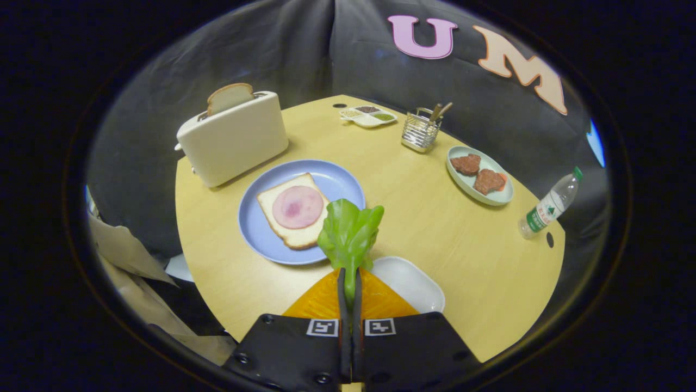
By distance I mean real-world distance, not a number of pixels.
Straight-line distance, pixel (459, 113) to pixel (465, 304): 25.1 in.
In camera coordinates, pixel (470, 153) has a depth of 15.8 in.
As the crow flies, pixel (470, 153) to pixel (249, 221) is 21.6 in.
Relative to the camera, pixel (416, 137) sits at a depth of 15.3 in.
The distance between the lens and pixel (242, 136) is 10.7 in.
The distance from the camera to pixel (465, 304) is 7.8 in.
